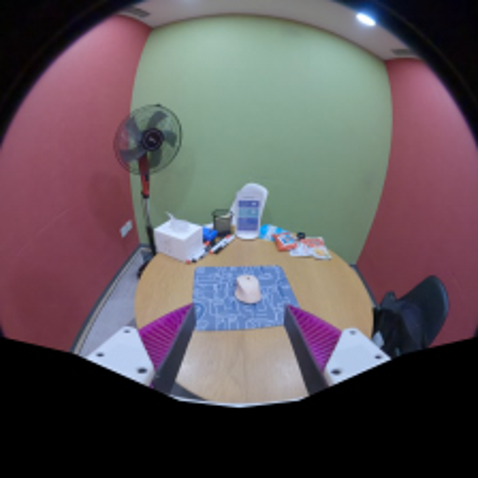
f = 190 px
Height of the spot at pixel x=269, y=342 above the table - 0.0 centimeters
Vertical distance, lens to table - 41.1 centimeters
